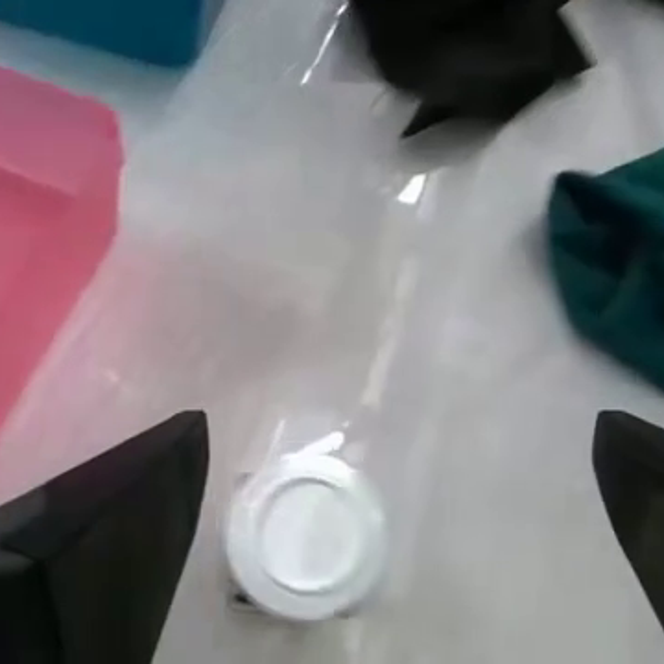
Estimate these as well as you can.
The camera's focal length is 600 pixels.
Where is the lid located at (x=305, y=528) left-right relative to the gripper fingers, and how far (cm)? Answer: Looks like 2.3 centimeters to the left.
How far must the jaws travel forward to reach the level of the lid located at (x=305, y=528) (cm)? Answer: Close to 3.8 centimeters.
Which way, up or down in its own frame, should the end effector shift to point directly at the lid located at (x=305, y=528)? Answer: It's down in the gripper's frame.
